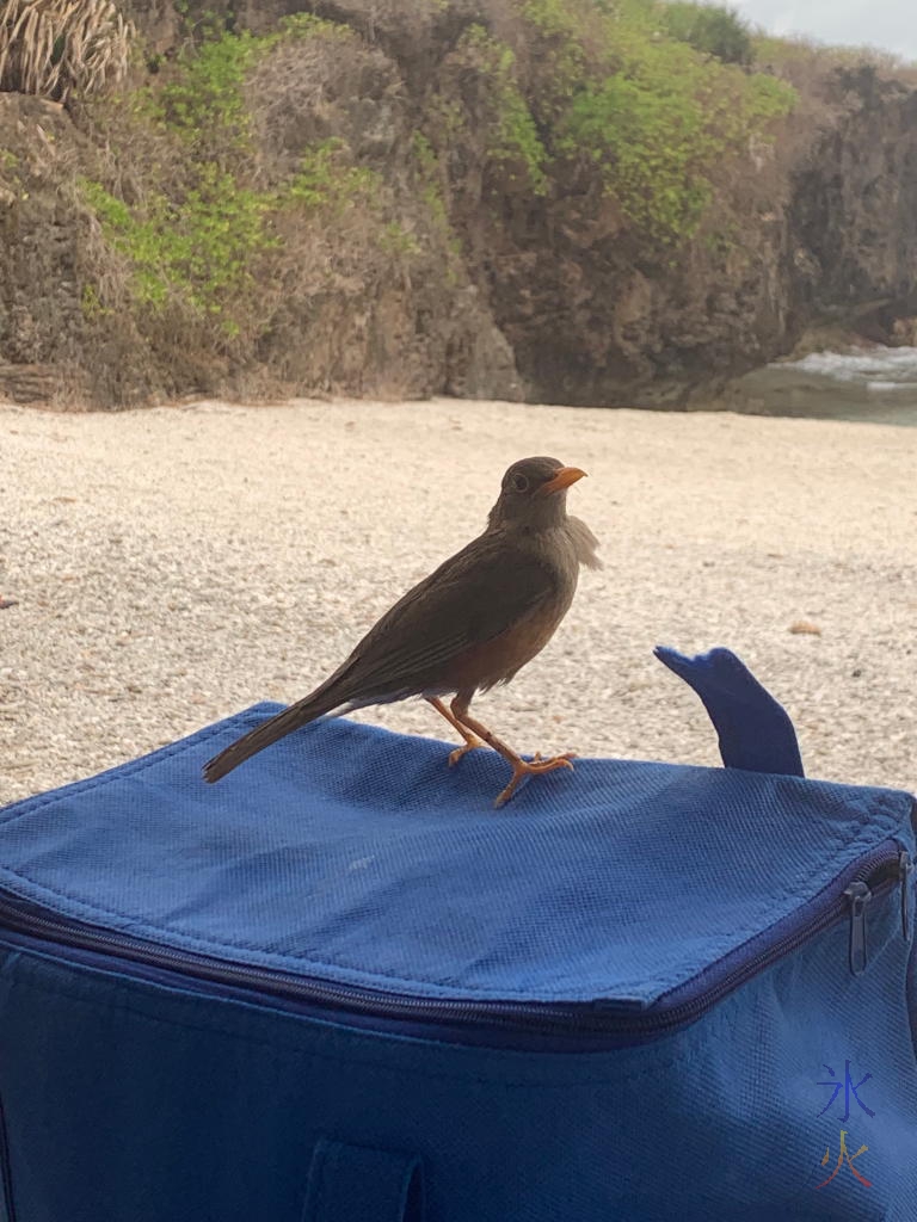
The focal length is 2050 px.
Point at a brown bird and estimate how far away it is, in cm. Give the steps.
Position in the image: (461, 623)
Edges: (211, 781), (582, 476)
Apparent size = sqrt((582 - 211)^2 + (781 - 476)^2) = 480 px
Actual size ≈ 22.0 cm
Distance = focal length * actual size / apparent size = 2050 * 22.0 / 480 = 94.0 cm
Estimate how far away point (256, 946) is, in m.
0.809
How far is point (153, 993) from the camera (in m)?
0.807
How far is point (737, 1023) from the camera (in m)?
0.775
